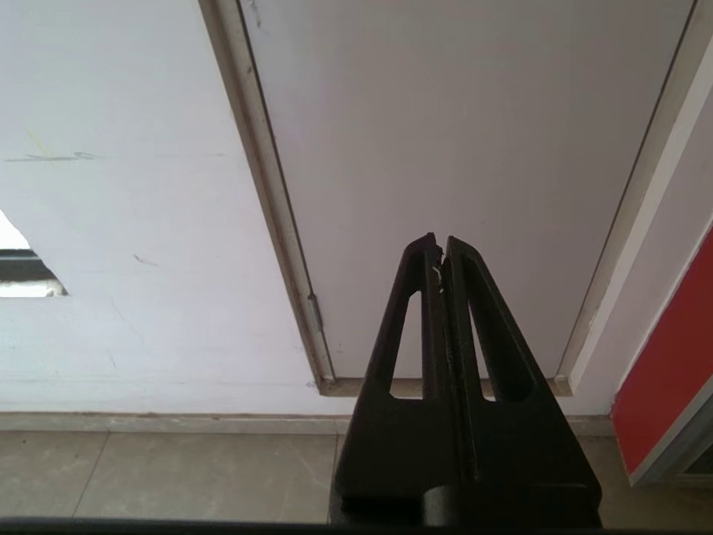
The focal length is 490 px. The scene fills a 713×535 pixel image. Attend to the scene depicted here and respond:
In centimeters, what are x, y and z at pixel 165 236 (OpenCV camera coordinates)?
(-31.0, -4.9, 83.2)

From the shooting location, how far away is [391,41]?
23.77 inches

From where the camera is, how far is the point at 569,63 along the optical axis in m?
0.594

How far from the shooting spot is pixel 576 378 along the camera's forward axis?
3.328 feet

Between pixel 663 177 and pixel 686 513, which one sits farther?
pixel 686 513

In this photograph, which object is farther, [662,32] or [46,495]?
[46,495]

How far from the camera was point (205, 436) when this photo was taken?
1.253 metres

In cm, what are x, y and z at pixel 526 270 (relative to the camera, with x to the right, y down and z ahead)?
(29.6, 0.5, 84.3)

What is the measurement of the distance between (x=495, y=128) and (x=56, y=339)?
98.1cm

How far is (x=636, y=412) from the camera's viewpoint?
925mm

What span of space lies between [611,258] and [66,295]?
0.992m

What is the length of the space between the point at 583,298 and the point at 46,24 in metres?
0.894

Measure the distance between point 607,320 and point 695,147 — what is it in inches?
14.16

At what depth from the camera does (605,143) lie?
2.171ft

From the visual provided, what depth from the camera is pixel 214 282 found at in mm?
901

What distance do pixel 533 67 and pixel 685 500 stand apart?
93.4 cm

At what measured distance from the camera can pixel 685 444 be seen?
2.589 ft

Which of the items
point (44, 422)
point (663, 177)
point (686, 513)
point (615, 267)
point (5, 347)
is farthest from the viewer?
point (44, 422)

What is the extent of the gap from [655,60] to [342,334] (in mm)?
715

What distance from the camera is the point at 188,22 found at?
58.8 centimetres

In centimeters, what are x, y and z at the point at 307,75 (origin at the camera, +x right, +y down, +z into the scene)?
(-6.2, -24.7, 64.7)

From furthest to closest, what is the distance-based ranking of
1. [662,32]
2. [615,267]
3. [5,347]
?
[5,347] → [615,267] → [662,32]

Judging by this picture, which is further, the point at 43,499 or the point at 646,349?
the point at 43,499
